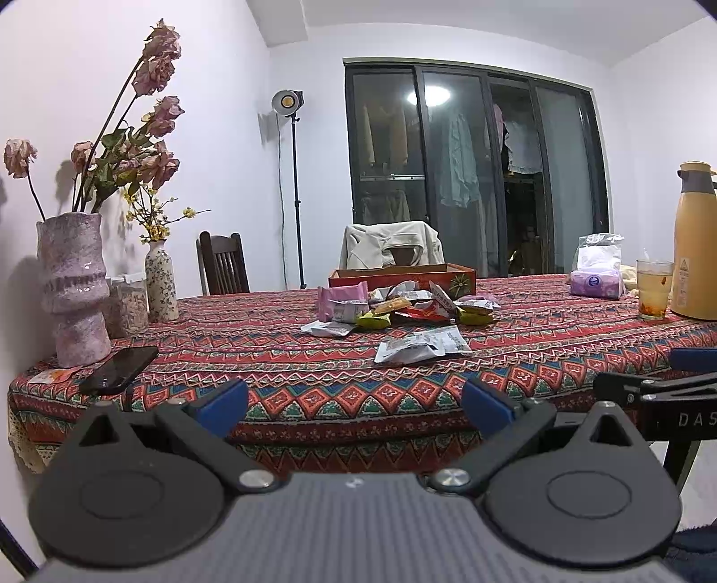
How far does the silver packet at (421, 345) lie from the point of view of this shot?
[A] 376 mm
[B] 826 mm
A

The red box at (403, 276) is how far from pixel (548, 167)?
[A] 3604 mm
[B] 2427 mm
B

Is the black phone at (120, 363) nearer to the camera than the snack packets at (409, 312), or the other way round?
[A] the snack packets
[B] the black phone
B

What's the straight distance from the bench at (278, 359) over to the snack packets at (409, 312)?
[A] 238 mm
[B] 849 mm
[C] 556 mm
[D] 363 mm
A

